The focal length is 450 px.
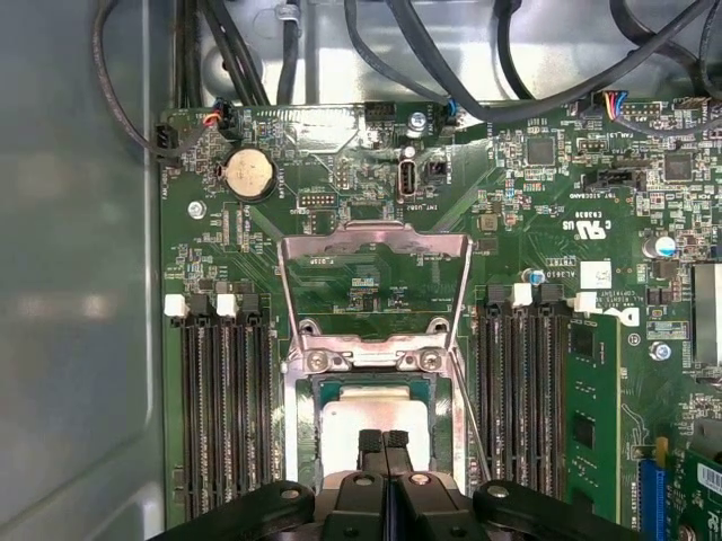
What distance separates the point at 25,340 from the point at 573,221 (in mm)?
197

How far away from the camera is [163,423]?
0.190 m

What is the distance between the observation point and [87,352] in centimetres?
14.5

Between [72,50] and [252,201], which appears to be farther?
[252,201]

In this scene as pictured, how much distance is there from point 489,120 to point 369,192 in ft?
0.182

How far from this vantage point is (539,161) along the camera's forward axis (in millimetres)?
188

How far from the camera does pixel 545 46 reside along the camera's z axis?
0.661 feet

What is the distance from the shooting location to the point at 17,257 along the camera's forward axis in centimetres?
11.5

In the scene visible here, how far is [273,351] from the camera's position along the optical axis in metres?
0.189

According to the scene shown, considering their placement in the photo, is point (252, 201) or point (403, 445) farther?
point (252, 201)

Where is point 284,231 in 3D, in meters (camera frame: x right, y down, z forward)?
(-0.031, -0.019, 0.190)

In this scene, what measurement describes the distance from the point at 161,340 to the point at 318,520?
4.65 inches

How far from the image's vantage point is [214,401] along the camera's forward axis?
0.616 feet

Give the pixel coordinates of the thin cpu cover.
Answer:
(371, 241)

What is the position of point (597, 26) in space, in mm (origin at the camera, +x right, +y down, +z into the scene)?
(109, -114, 202)

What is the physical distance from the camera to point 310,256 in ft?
0.622

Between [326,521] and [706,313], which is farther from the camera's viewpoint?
[706,313]

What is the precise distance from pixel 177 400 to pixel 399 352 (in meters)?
0.096

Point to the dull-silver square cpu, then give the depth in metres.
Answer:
(350, 411), 0.180 metres
